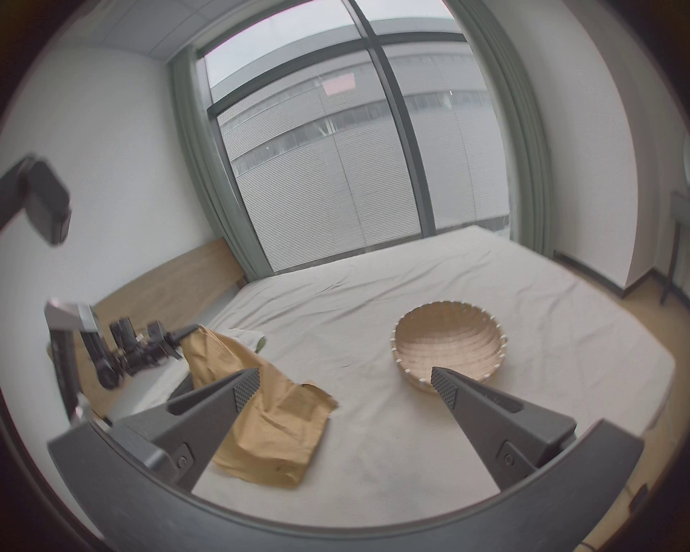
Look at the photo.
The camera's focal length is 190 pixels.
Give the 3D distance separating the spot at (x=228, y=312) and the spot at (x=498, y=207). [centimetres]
210.4 cm
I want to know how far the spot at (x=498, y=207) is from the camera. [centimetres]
112.2 cm
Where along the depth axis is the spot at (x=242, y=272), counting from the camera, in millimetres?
1557 mm
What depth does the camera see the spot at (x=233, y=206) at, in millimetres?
1291 mm
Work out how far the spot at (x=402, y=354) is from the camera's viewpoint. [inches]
17.6 in
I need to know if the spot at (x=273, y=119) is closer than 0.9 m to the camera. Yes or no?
No
